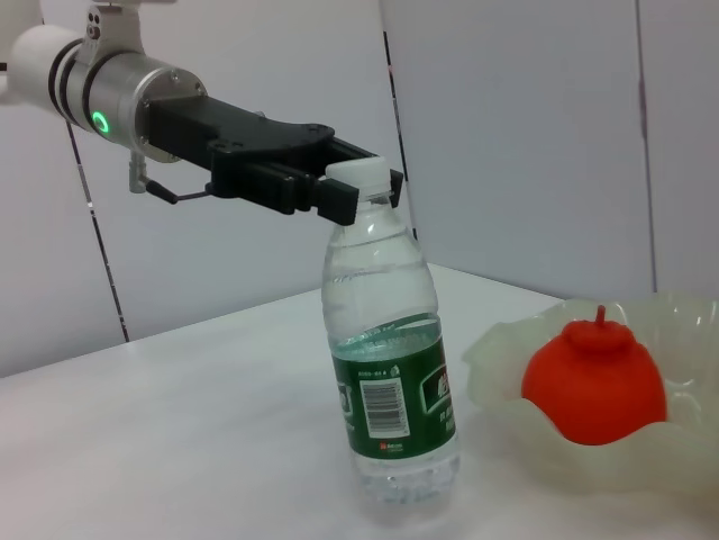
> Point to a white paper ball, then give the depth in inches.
I can't answer that: there isn't a white paper ball in the photo.
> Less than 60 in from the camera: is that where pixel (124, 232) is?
yep
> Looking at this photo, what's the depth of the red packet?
I can't find the red packet in this picture.
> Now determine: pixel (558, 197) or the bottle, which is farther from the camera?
Pixel (558, 197) is further.
